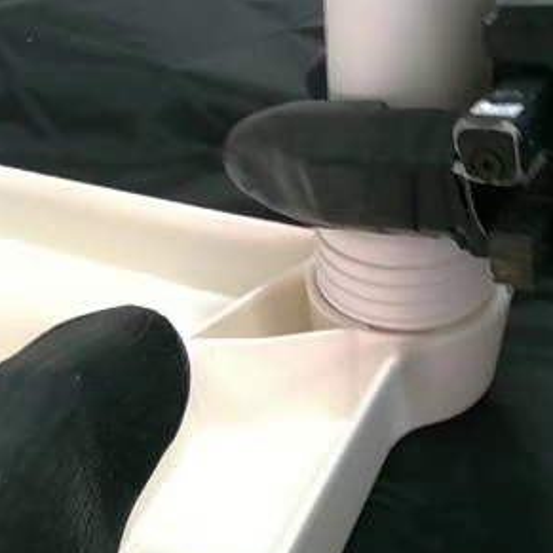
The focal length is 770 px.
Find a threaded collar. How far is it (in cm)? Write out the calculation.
Pixel: (396, 286)
Edge pixels: (308, 277), (494, 289)
Size in the image = √((494 − 308)² + (289 − 277)²) = 186 px
Actual size ≈ 4.6 cm
Distance from the camera = focal length × actual size ÷ size in the image = 770 × 4.6 ÷ 186 = 19.0 cm
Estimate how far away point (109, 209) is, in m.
0.23
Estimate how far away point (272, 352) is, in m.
0.18
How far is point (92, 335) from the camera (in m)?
0.09
